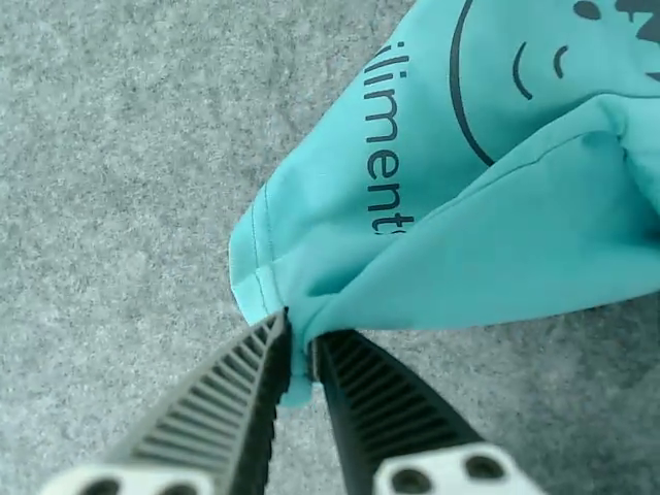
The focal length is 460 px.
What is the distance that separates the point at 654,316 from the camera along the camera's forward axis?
0.587 ft

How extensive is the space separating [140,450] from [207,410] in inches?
0.55

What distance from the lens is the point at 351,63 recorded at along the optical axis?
0.627 feet

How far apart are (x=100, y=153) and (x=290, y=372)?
14.7 centimetres

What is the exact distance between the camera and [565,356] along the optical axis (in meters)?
0.184

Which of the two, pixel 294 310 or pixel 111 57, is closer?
pixel 294 310

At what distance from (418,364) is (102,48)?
0.194 m

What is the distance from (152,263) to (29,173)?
72 millimetres

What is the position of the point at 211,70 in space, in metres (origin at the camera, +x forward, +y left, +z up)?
(0.200, 0.049, 0.076)

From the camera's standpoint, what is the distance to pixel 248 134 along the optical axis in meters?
0.199

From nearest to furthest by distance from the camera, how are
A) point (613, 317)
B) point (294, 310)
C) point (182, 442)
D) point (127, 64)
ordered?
point (182, 442), point (294, 310), point (613, 317), point (127, 64)

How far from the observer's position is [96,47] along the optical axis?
20.7 cm

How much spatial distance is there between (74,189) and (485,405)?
202 millimetres

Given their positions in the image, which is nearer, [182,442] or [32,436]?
[182,442]

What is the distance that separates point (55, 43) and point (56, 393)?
0.526 ft

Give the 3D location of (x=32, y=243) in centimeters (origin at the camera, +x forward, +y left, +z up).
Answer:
(21.6, 13.6, 0.2)

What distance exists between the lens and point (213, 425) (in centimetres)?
8.7

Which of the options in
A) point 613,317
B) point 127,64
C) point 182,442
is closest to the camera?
point 182,442

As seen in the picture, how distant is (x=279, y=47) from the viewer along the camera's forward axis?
19.5 centimetres

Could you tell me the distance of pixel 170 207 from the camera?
20.6cm

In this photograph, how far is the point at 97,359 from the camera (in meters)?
0.215

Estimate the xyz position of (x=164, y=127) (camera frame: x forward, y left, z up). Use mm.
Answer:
(204, 71, 53)

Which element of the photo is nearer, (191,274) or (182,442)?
(182,442)
